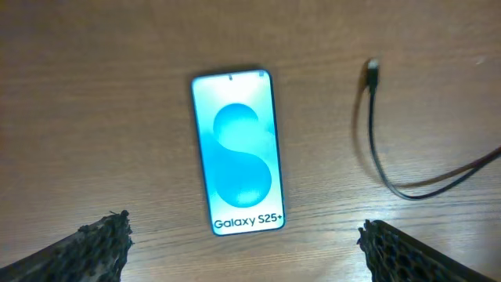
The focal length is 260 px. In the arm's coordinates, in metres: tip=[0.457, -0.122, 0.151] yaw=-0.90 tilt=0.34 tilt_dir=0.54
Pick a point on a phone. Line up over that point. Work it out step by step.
Phone: at (233, 106)
Going straight down, the gripper lands at: (242, 158)
Error right in the image ≈ -0.009 m
Error up in the image ≈ 0.049 m
Image right, in the arm's axes = (cos(yaw), sin(yaw)) = (cos(-0.90), sin(-0.90)) = (0.622, -0.783)
Image up, in the arm's axes = (-sin(yaw), cos(yaw)) = (0.783, 0.622)
Move = error right * image right + error up * image up = -0.009 * (0.622, -0.783) + 0.049 * (0.783, 0.622) = (0.033, 0.038) m
Goal = tip + move = (0.457, -0.122) + (0.033, 0.038) = (0.490, -0.084) m
Distance to move = sqrt(0.033^2 + 0.038^2) = 0.050 m
Already lined up (within 0.02 m)? 0.050 >= 0.02, so no
